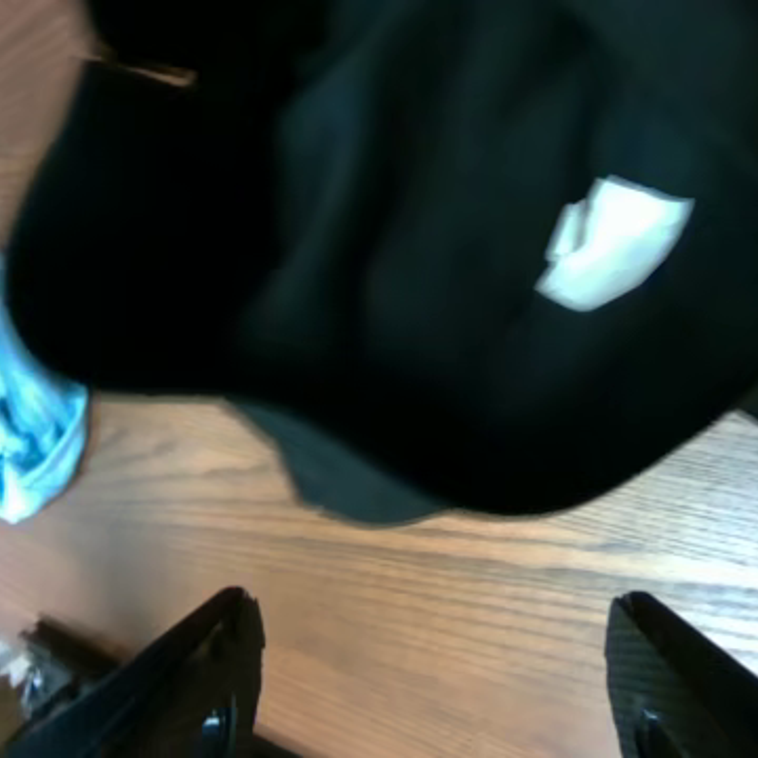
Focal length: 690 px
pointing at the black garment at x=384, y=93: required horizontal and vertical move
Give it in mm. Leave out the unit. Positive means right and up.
[-17, 63]
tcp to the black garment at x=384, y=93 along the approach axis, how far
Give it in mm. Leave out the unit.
167
